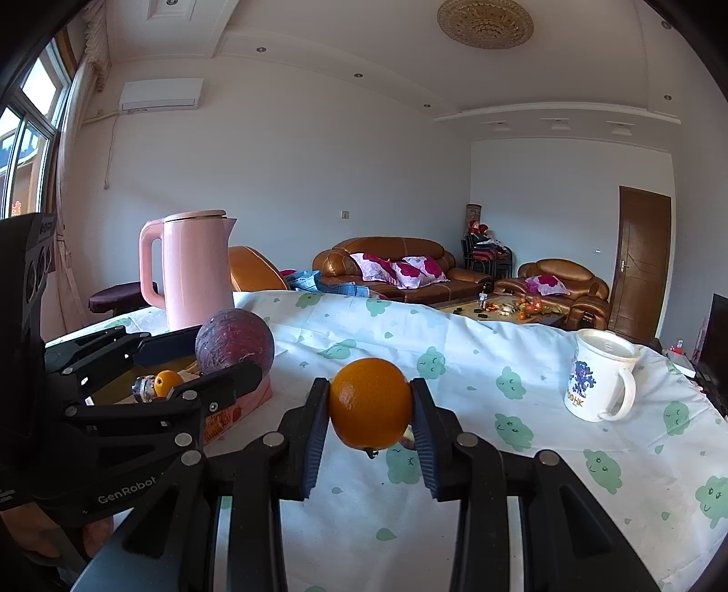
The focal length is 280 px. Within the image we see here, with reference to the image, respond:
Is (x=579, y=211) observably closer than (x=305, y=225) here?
No

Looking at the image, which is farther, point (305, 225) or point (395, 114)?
point (395, 114)

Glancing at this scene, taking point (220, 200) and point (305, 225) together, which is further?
point (305, 225)

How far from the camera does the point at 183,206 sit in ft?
6.30

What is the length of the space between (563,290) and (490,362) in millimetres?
3239

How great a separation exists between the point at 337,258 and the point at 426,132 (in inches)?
99.38

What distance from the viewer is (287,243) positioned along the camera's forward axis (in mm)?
2653

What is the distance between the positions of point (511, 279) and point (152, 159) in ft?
13.59

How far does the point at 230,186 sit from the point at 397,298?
184.1 centimetres

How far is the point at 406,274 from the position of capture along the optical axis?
2.77 metres

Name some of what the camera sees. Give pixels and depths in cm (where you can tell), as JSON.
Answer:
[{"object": "small orange", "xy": [167, 381]}, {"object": "white mug", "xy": [601, 380], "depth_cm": 23.0}]

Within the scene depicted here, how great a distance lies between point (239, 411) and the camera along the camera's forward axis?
256mm

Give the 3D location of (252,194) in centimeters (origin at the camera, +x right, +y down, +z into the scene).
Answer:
(-107.8, -111.4, 229.4)

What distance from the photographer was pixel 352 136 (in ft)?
9.05

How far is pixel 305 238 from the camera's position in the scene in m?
2.77

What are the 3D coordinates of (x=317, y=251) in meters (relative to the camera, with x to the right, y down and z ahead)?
(-0.525, -0.662, 2.885)

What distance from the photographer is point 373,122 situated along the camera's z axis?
286.2cm

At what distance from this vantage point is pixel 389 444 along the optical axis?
10.2 cm
